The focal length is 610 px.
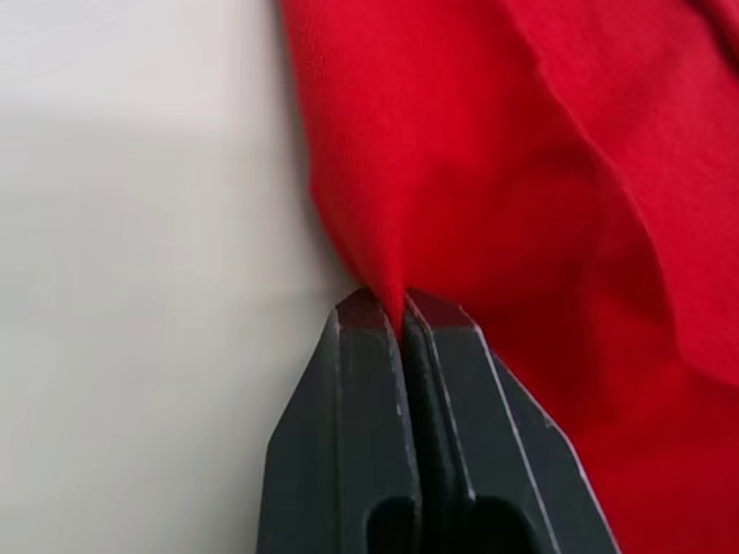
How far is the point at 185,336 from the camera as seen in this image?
3.63 inches

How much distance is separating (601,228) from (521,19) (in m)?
0.064

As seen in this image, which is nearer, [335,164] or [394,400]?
[394,400]

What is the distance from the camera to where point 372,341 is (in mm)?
71

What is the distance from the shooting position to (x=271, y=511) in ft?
0.186

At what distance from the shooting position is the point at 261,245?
4.05 inches

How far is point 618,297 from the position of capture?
0.101m

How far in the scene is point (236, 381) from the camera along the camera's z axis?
0.299 feet

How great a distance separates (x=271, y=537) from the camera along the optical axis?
0.180ft

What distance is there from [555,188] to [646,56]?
7.2 centimetres

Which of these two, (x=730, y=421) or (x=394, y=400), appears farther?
(x=730, y=421)

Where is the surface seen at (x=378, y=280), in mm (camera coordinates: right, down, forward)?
(1, 0, 84)

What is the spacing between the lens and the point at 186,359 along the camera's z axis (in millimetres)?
91

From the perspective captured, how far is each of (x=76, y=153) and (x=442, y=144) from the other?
64 millimetres

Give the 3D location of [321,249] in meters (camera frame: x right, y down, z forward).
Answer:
(-0.008, -0.005, 0.106)

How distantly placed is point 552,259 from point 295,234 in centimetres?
4.3

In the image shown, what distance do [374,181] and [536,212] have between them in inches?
1.10

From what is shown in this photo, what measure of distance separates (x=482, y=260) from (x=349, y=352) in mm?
36

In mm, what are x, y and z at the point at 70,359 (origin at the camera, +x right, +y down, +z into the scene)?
(-43, 12, 86)

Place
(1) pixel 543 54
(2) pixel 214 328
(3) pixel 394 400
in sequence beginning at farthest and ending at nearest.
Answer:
(1) pixel 543 54 → (2) pixel 214 328 → (3) pixel 394 400

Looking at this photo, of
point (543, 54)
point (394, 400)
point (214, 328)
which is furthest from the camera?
point (543, 54)

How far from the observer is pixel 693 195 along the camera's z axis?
5.06 inches

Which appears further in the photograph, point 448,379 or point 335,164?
point 335,164
